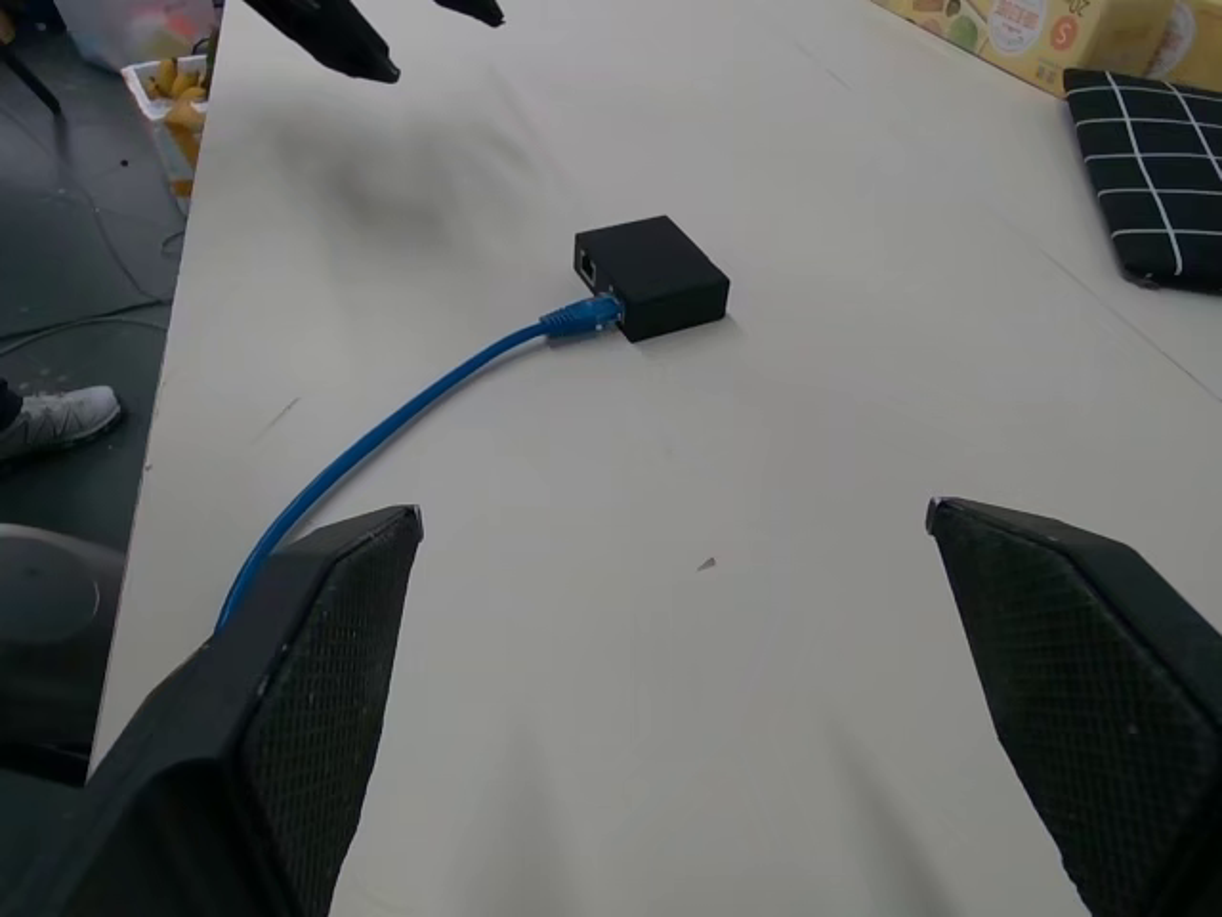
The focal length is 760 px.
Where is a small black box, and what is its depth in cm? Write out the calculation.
Location: (642, 262)
Opposite edges: (592, 292), (709, 260)
Size in pixels = √((709 − 592)² + (292 − 260)²) = 121 px
Physical size ≈ 4.9 cm
Depth = focal length × physical size ÷ size in pixels = 760 × 4.9 ÷ 121 = 30.8 cm
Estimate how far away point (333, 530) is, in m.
0.091
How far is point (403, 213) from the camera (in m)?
0.349
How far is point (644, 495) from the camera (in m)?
0.243
